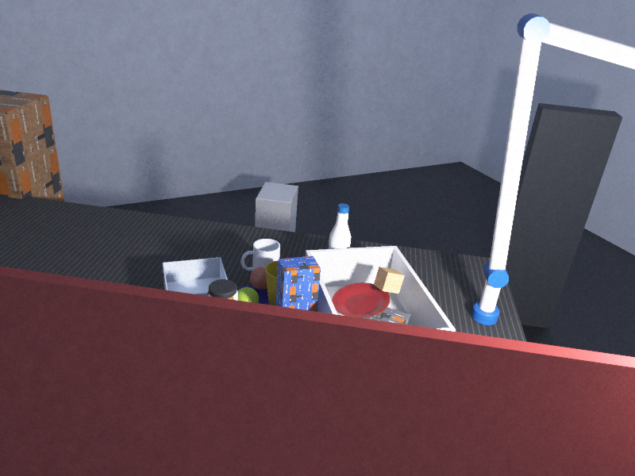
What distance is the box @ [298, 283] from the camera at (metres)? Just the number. 1.29
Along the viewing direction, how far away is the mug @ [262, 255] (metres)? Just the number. 1.53
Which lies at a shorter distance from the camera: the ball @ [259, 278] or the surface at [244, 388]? surface at [244, 388]
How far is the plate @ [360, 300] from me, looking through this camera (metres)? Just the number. 1.42
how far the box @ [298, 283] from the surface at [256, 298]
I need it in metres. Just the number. 0.18
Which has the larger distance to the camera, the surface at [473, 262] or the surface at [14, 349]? surface at [473, 262]
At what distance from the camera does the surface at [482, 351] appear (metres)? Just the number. 0.67
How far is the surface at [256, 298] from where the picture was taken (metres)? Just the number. 1.42
